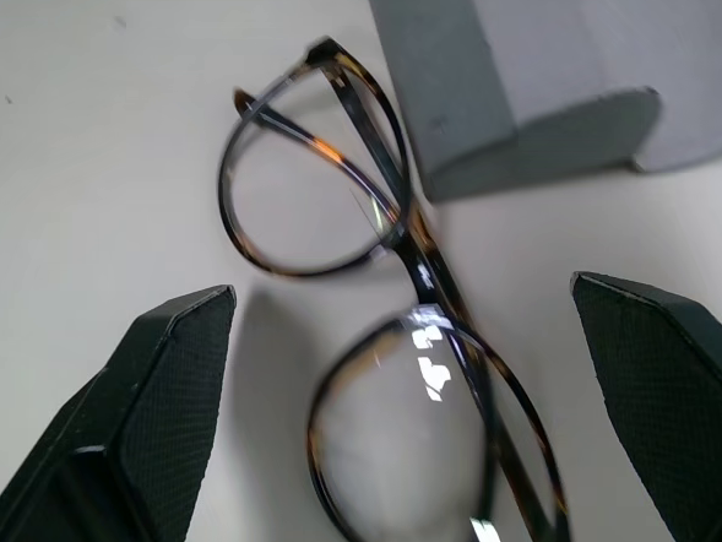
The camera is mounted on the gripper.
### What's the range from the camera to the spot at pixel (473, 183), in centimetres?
12.5

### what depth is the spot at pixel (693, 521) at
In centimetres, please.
6.6

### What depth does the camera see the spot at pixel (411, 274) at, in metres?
0.122

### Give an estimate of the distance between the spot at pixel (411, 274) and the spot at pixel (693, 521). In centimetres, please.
7.3

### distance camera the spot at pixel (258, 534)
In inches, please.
3.9

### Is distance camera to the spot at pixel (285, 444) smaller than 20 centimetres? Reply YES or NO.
YES

